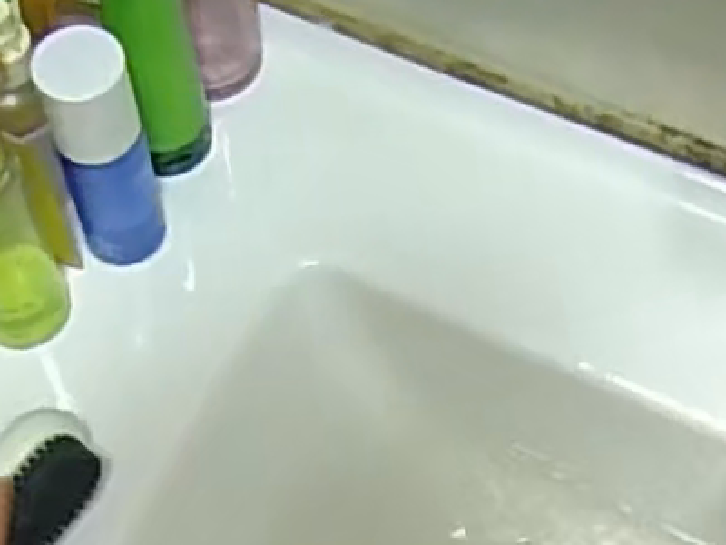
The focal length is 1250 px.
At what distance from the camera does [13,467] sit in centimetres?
51.3

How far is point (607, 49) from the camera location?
609 mm

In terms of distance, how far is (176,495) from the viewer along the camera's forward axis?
60.1cm

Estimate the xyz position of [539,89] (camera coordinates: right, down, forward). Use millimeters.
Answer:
(90, -93, 640)

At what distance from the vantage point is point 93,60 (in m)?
0.505

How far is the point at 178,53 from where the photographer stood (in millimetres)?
565

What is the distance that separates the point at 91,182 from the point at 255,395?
0.476ft

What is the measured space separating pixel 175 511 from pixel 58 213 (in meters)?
0.153

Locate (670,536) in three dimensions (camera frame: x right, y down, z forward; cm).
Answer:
(16.0, 13.8, 66.1)

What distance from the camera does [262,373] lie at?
2.070 ft

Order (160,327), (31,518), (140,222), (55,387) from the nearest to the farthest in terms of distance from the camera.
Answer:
(31,518), (140,222), (55,387), (160,327)

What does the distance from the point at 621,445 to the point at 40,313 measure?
311 millimetres

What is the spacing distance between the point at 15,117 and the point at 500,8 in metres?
0.238

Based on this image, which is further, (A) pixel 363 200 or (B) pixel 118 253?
(A) pixel 363 200

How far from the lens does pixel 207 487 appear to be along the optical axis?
612 mm

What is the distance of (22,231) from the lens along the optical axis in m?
0.530

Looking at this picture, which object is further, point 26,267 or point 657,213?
point 657,213

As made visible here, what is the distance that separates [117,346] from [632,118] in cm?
32.6

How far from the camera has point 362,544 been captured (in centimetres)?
64.6

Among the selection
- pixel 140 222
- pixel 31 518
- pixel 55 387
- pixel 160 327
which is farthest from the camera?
pixel 160 327

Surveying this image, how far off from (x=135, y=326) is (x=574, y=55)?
0.306 metres

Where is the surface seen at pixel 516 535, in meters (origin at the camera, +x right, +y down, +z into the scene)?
(0.081, 0.138, 0.665)
